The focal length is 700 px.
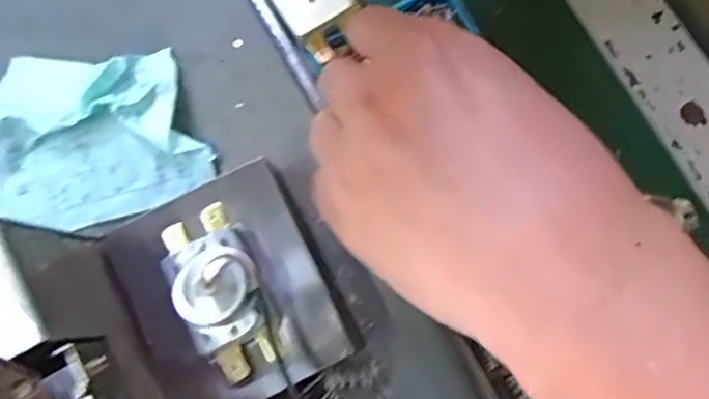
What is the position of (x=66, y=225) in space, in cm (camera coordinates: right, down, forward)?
(-11.4, 1.0, 29.8)

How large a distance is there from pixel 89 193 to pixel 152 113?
4.1 cm

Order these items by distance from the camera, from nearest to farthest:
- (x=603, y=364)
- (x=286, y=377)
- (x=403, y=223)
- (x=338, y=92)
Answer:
(x=603, y=364) < (x=403, y=223) < (x=338, y=92) < (x=286, y=377)

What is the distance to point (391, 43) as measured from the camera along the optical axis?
21.6cm

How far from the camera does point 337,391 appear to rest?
269mm

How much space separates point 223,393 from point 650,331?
0.520 ft

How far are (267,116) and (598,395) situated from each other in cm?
18.7

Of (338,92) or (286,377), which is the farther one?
(286,377)

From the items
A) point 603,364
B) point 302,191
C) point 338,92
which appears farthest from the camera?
point 302,191

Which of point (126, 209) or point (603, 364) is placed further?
point (126, 209)

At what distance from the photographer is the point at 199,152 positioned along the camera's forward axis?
0.966ft

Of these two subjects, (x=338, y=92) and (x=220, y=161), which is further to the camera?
(x=220, y=161)

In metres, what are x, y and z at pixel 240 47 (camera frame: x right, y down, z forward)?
(-0.047, -0.065, 0.305)

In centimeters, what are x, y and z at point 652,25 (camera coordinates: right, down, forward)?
(14.0, -8.2, 31.4)

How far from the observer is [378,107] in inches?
8.12

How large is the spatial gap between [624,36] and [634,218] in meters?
0.175

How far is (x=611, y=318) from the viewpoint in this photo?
15.9 centimetres

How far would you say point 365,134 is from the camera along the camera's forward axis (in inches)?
8.25

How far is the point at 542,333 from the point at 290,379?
11.6 cm

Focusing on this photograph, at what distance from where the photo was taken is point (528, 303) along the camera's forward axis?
171 millimetres

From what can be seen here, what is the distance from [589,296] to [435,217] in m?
0.045

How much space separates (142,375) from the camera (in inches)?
9.95

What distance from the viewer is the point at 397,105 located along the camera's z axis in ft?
0.659
